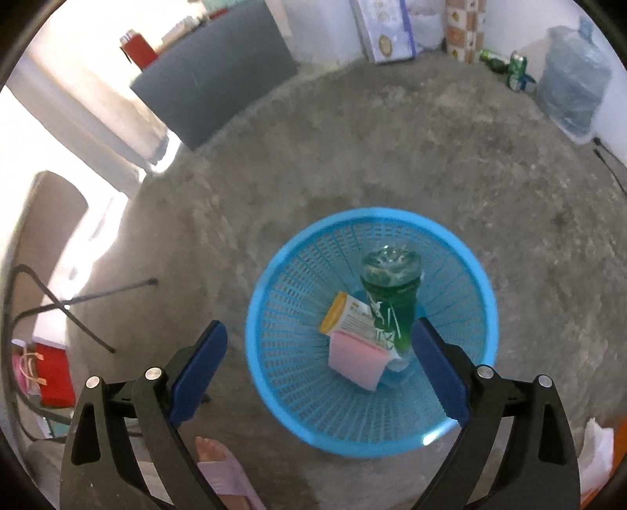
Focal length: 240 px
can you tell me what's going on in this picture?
a two-fingered gripper is held over a blue plastic basket on a grey concrete floor, with a green bottle, a yellow-lidded container and a pink item inside it.

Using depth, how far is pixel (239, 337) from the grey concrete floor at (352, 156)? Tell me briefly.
Around 47.6 cm, point to point.

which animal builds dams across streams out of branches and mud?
a beaver

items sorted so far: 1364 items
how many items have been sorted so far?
1364 items

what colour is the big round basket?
the basket is light blue.

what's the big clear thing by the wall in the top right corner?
a large plastic water bottle

